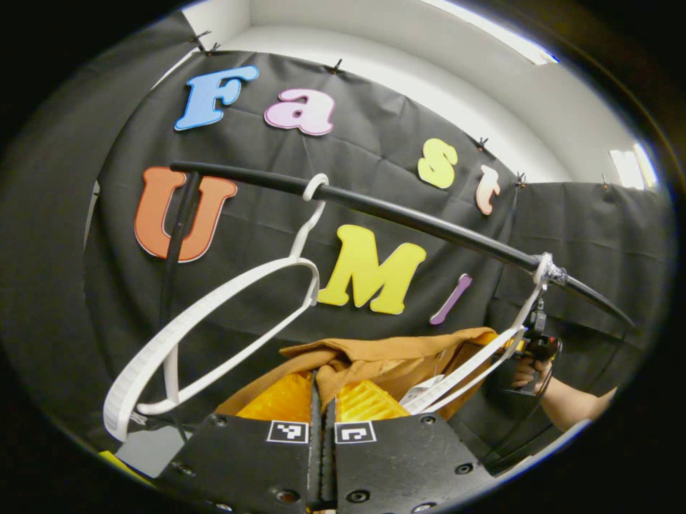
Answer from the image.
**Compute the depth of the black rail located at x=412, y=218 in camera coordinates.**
Depth: 0.180 meters.

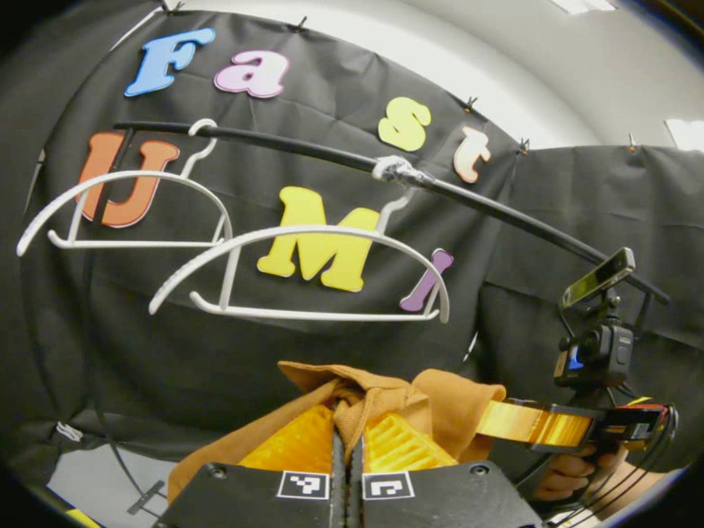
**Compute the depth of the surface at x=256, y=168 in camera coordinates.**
Depth: 0.677 meters.

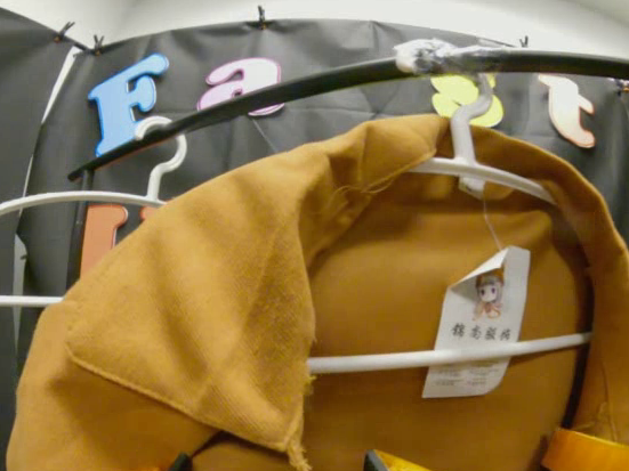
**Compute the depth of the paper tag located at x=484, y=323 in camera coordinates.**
Depth: 0.137 meters.

